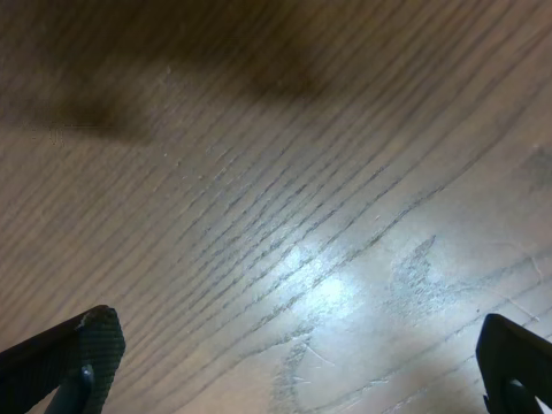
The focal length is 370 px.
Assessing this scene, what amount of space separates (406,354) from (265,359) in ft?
0.234

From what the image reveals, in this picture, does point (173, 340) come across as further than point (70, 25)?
Yes

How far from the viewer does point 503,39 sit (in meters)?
0.133

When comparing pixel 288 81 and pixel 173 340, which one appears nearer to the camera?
pixel 288 81

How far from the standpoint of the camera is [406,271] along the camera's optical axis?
16.8cm

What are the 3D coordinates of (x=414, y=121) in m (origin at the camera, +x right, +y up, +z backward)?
(0.054, 0.034, -0.143)

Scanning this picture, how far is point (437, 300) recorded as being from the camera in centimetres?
17.4

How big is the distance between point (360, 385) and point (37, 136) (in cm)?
18.6

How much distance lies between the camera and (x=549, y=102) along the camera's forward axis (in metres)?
0.141

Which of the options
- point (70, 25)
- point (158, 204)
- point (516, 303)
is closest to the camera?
point (70, 25)

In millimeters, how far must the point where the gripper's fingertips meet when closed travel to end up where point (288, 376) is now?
106

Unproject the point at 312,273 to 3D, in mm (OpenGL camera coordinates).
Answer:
(16, -30, -167)

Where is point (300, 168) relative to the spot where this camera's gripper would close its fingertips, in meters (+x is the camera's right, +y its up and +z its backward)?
(0.005, 0.050, -0.055)

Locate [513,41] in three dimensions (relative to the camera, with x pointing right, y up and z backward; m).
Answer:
(0.088, 0.061, -0.133)

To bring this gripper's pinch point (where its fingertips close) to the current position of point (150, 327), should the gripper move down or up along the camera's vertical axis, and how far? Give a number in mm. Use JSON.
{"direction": "down", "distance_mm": 21}

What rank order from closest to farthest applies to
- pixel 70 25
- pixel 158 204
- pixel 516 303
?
pixel 70 25 → pixel 158 204 → pixel 516 303

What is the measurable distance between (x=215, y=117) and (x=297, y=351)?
0.383 feet

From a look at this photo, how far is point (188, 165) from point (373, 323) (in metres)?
0.113

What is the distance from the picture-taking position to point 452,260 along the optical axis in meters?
0.166

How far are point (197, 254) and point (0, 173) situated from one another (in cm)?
8.1

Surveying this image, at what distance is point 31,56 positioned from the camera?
13.4 centimetres

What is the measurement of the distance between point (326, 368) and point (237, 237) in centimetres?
8.5

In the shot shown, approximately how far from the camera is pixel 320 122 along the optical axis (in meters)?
0.143

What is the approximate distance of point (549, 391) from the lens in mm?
67

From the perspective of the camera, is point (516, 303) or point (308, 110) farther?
point (516, 303)

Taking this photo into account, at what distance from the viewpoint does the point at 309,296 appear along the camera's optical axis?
0.562ft

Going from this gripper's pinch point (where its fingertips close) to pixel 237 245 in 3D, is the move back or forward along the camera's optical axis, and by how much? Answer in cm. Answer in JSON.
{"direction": "forward", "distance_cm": 6.6}
